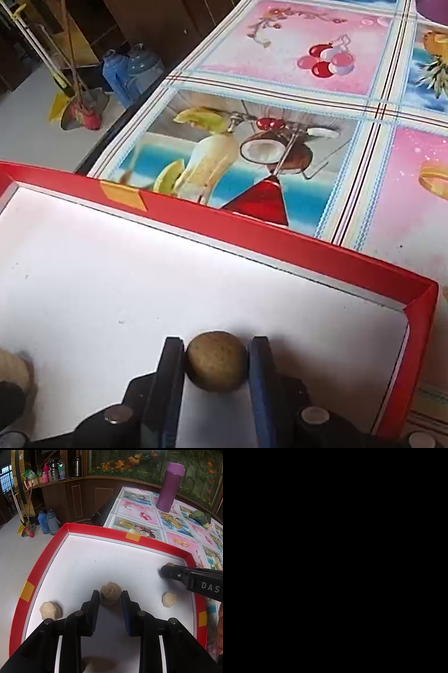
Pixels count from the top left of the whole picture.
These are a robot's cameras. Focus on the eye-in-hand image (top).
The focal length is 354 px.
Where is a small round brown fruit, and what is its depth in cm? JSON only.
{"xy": [217, 361], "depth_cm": 11.4}
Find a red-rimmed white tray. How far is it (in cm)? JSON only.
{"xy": [276, 250], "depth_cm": 13.1}
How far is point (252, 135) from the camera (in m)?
0.192
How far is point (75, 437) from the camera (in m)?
0.068
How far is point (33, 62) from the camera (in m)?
2.880
